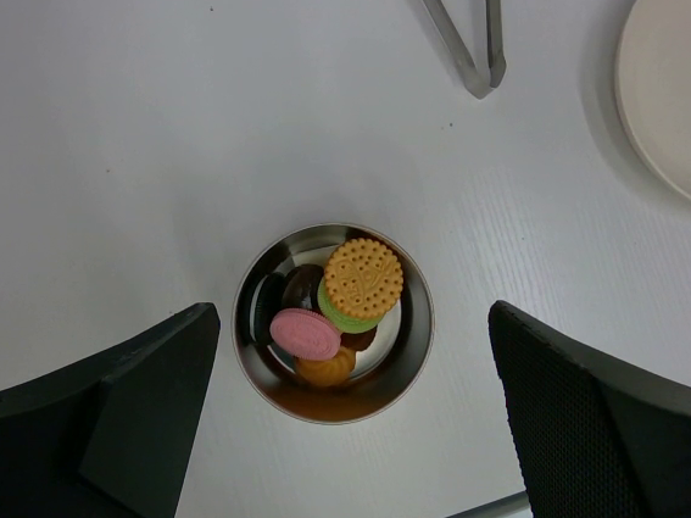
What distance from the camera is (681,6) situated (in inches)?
13.31

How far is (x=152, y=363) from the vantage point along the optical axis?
10.5cm

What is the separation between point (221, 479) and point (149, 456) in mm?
253

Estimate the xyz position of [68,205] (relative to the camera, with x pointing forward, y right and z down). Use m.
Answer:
(0.323, -0.190, -0.037)

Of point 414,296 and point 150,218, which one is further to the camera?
point 150,218

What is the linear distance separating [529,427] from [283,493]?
0.856 feet

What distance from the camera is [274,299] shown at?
0.287 meters

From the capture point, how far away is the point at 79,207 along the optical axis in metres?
0.324

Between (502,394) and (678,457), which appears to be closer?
(678,457)

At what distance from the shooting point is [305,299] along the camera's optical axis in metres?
0.282

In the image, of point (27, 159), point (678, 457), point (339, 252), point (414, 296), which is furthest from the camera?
point (27, 159)

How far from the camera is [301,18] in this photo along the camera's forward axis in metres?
0.333

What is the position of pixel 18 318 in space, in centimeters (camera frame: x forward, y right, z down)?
(32.1, -22.2, 4.1)

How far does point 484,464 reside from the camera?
33.7cm

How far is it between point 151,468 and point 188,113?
0.906ft

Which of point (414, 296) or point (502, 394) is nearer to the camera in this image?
point (414, 296)

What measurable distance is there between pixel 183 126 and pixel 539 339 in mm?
290

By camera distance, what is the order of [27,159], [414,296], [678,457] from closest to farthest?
[678,457], [414,296], [27,159]

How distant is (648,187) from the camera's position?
1.131 ft

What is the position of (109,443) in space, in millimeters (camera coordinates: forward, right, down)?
(87, -43, 34)

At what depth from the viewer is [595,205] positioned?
1.124 feet

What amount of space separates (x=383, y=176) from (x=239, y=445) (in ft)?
0.695

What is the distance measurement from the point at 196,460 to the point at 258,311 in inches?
5.04
